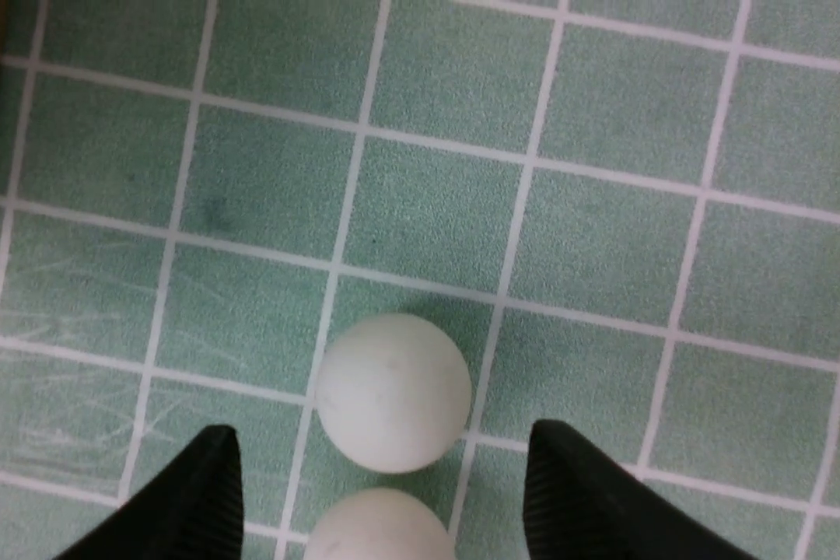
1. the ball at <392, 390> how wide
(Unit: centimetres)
3.8
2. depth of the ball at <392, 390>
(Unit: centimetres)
16.7
